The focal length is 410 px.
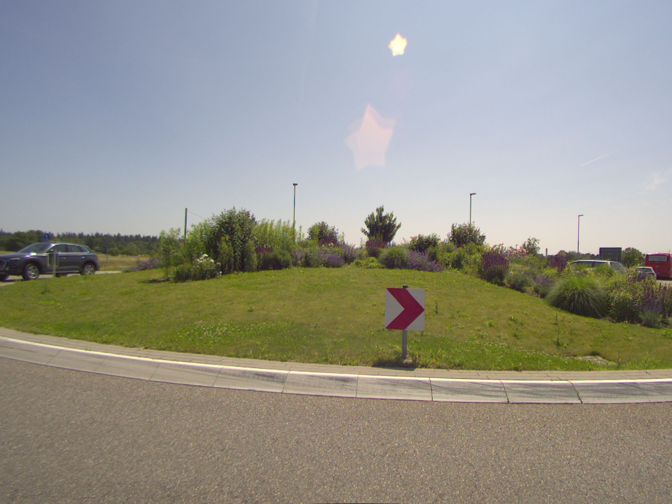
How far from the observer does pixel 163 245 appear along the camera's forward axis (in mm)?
12123

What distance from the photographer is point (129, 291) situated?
386 inches

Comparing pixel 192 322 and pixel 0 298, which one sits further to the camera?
pixel 0 298

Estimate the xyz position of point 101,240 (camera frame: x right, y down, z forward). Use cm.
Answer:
(-2017, -94, 3693)

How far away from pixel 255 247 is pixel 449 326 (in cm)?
744

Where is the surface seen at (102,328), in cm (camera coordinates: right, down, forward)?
(-341, 108, 627)

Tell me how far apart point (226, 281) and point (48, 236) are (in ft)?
88.6

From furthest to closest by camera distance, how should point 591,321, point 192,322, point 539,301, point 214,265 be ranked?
point 214,265 > point 539,301 > point 591,321 > point 192,322

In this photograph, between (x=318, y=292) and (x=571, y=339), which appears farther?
(x=318, y=292)

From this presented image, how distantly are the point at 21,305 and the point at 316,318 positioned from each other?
19.1ft

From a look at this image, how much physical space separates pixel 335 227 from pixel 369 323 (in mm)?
14288

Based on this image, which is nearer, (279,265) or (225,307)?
(225,307)

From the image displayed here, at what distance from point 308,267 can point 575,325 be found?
686 cm

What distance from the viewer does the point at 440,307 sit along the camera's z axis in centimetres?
799

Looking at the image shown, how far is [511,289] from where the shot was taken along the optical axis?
989 centimetres

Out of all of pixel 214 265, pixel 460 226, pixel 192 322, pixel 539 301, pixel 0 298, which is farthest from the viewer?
pixel 460 226

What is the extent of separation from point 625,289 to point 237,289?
8.26 meters

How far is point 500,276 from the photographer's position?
1138 centimetres

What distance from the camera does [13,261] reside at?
18102mm

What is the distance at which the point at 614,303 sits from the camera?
822 centimetres

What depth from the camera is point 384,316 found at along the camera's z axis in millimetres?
5214

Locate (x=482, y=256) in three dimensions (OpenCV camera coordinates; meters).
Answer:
(4.35, 0.13, 11.99)

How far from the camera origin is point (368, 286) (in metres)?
9.32
